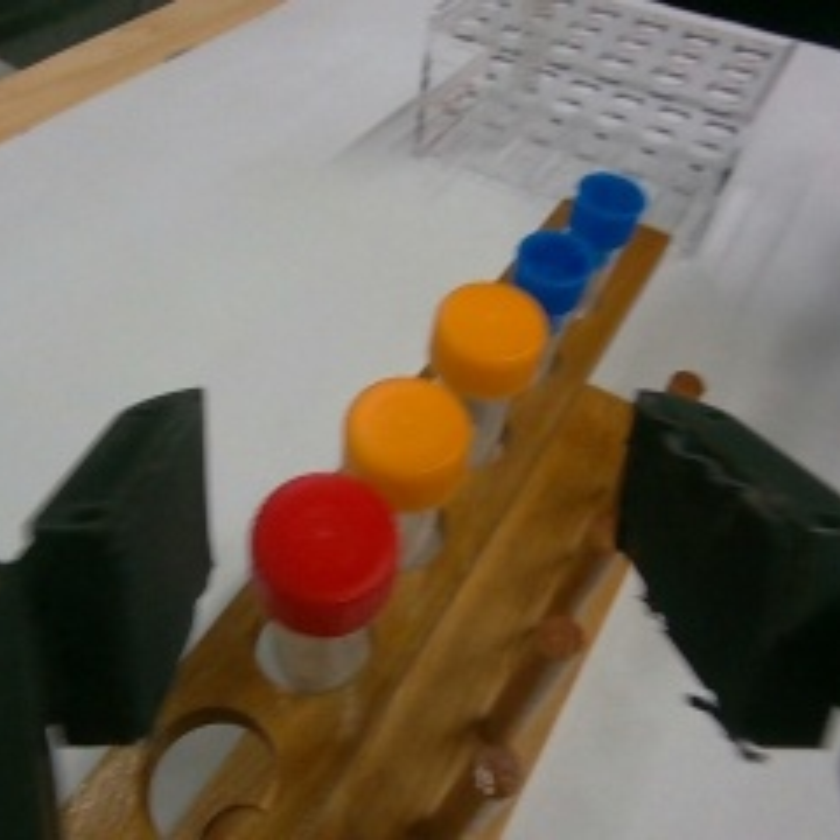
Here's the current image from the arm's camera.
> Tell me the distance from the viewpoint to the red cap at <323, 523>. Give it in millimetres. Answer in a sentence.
From where the picture was taken, the red cap at <323, 523> is about 104 millimetres away.
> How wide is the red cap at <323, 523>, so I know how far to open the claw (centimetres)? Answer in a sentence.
From the image, the width of the red cap at <323, 523> is estimated at 1.9 centimetres.
